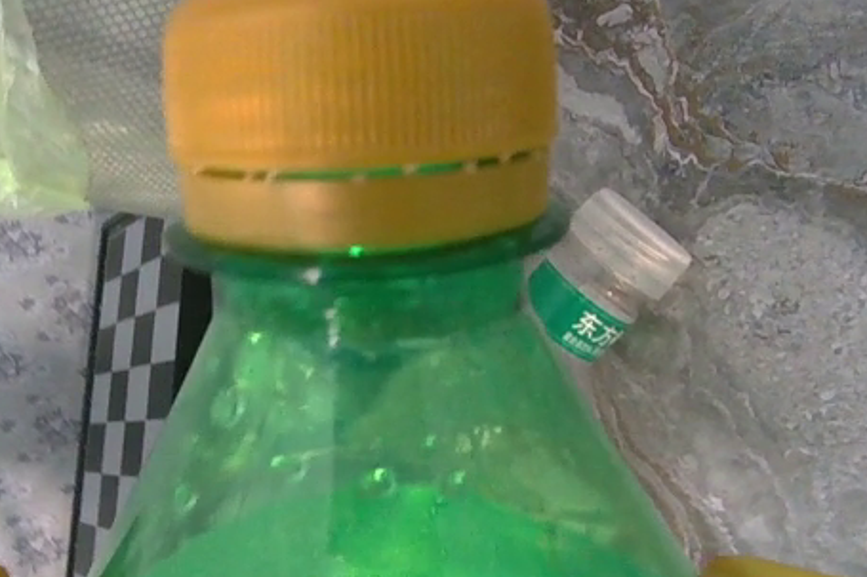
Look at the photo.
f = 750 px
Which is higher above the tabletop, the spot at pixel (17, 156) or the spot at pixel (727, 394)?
the spot at pixel (17, 156)
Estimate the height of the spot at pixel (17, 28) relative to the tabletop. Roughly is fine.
about 20cm
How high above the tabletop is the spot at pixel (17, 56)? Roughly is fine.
about 20cm
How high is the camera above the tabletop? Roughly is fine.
about 25cm
